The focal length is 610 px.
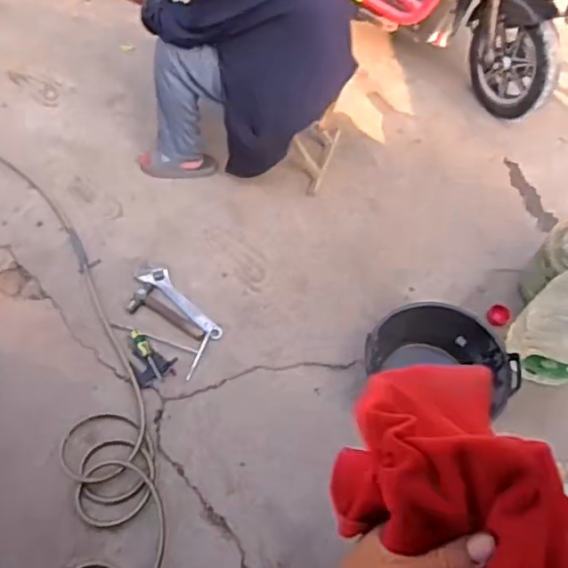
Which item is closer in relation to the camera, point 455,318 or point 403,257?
point 455,318

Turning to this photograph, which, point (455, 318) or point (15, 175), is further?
point (15, 175)

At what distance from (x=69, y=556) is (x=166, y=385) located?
48.0 centimetres

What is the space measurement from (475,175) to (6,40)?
1766 mm

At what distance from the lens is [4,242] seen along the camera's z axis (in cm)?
185.8

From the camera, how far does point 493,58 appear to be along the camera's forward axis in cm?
210.3

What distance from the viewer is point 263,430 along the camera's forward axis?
1.598 m

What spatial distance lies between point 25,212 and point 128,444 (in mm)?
865

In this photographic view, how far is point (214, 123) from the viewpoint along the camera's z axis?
1.969 m

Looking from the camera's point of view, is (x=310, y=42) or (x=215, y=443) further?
(x=310, y=42)

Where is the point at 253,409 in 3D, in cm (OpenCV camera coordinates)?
(-8.4, 33.9, 162.0)

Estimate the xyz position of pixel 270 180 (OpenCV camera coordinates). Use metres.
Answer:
(-0.047, -0.322, 1.957)

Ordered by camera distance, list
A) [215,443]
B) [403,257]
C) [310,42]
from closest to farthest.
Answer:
[215,443] < [310,42] < [403,257]

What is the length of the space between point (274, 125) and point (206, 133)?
29.5 cm

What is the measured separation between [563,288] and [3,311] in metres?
1.502

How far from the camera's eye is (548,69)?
196.3cm

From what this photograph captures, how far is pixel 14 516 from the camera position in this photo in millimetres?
1420

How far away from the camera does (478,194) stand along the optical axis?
2027 millimetres

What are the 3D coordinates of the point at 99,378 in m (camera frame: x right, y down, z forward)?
(-0.502, 0.258, 1.623)

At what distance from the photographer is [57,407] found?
62.07 inches

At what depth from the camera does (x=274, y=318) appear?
5.796ft

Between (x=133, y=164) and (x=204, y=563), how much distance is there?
49.21 inches

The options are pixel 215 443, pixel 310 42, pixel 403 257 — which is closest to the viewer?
pixel 215 443
